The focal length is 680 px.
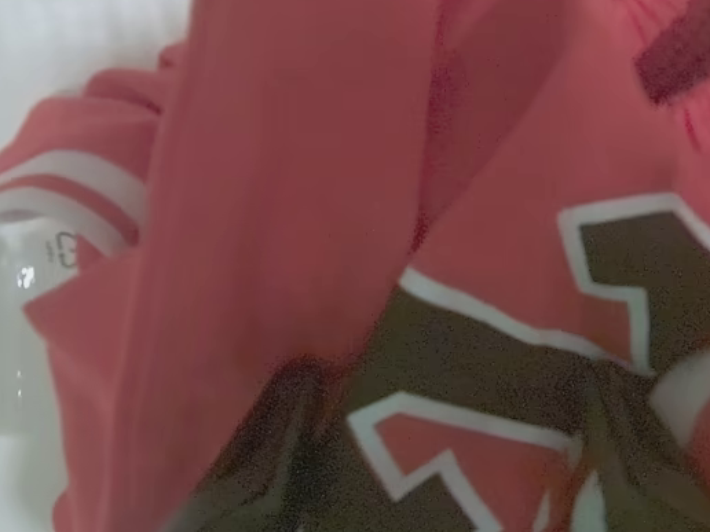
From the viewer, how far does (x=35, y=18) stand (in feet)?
0.565

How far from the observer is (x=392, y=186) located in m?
0.098

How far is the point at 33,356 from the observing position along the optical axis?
190mm

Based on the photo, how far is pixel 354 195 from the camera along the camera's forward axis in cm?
9.9
